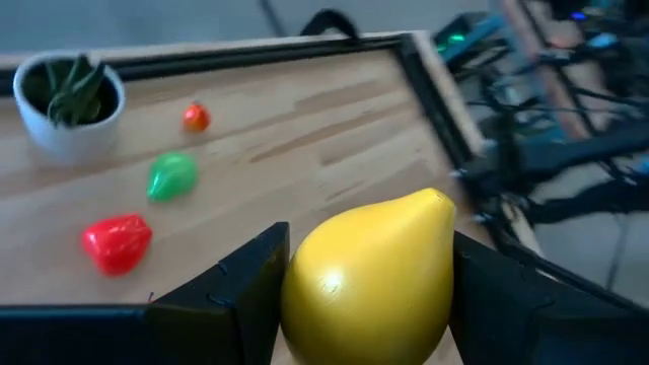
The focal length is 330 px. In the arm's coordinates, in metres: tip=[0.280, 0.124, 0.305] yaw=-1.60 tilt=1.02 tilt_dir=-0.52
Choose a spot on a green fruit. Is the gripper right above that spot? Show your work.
Green fruit: pixel (171, 174)
Going straight down, the gripper lands at: (356, 242)
Error right in the image ≈ -0.021 m
Error up in the image ≈ 0.144 m
Image right, in the arm's axes = (cos(yaw), sin(yaw)) = (cos(-1.60), sin(-1.60)) = (-0.029, -1.000)
Image up, in the arm's axes = (-sin(yaw), cos(yaw)) = (1.000, -0.029)
Move = error right × image right + error up × image up = -0.021 × (-0.029, -1.000) + 0.144 × (1.000, -0.029) = (0.145, 0.017) m
New position = tip + move = (0.280, 0.124) + (0.145, 0.017) = (0.425, 0.141) m
Distance to move = √(0.145² + 0.017²) = 0.146 m
Lined up (within 0.02 m)? 0.146 ≥ 0.02, so no
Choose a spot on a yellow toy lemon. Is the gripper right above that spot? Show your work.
Yellow toy lemon: pixel (367, 276)
Going straight down, the gripper lands at: (356, 242)
Error right in the image ≈ -0.017 m, after correcting for the viewing angle (in raw pixels, the point is right of the landing spot)
Error up in the image ≈ -0.018 m
Image right, in the arm's axes = (cos(yaw), sin(yaw)) = (cos(-1.60), sin(-1.60)) = (-0.029, -1.000)
Image up, in the arm's axes = (-sin(yaw), cos(yaw)) = (1.000, -0.029)
Move = error right × image right + error up × image up = -0.017 × (-0.029, -1.000) + (-0.018) × (1.000, -0.029) = (-0.018, 0.018) m
New position = tip + move = (0.280, 0.124) + (-0.018, 0.018) = (0.262, 0.142) m
Distance to move = √((-0.018)² + 0.018²) = 0.025 m
Lined up (within 0.02 m)? 0.025 ≥ 0.02, so no
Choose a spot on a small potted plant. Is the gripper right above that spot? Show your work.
Small potted plant: pixel (69, 101)
Going straight down, the gripper lands at: (356, 242)
Error right in the image ≈ -0.120 m
Error up in the image ≈ 0.153 m
Image right, in the arm's axes = (cos(yaw), sin(yaw)) = (cos(-1.60), sin(-1.60)) = (-0.029, -1.000)
Image up, in the arm's axes = (-sin(yaw), cos(yaw)) = (1.000, -0.029)
Move = error right × image right + error up × image up = -0.120 × (-0.029, -1.000) + 0.153 × (1.000, -0.029) = (0.156, 0.116) m
New position = tip + move = (0.280, 0.124) + (0.156, 0.116) = (0.436, 0.240) m
Distance to move = √(0.156² + 0.116²) = 0.194 m
Lined up (within 0.02 m)? 0.194 ≥ 0.02, so no
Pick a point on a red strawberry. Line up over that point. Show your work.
Red strawberry: pixel (116, 241)
Going straight down, the gripper lands at: (356, 242)
Error right in the image ≈ -0.054 m
Error up in the image ≈ 0.062 m
Image right, in the arm's axes = (cos(yaw), sin(yaw)) = (cos(-1.60), sin(-1.60)) = (-0.029, -1.000)
Image up, in the arm's axes = (-sin(yaw), cos(yaw)) = (1.000, -0.029)
Move = error right × image right + error up × image up = -0.054 × (-0.029, -1.000) + 0.062 × (1.000, -0.029) = (0.064, 0.052) m
New position = tip + move = (0.280, 0.124) + (0.064, 0.052) = (0.344, 0.176) m
Distance to move = √(0.064² + 0.052²) = 0.082 m
Lined up already (within 0.02 m)? 0.082 ≥ 0.02, so no
